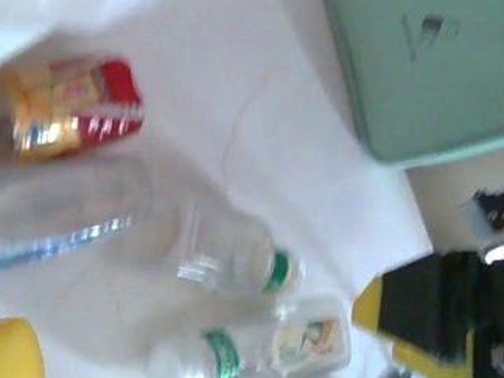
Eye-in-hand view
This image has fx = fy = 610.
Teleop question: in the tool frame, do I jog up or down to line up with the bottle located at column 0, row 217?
down
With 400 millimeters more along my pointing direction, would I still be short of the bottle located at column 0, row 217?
nope
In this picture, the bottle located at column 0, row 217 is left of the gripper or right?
left
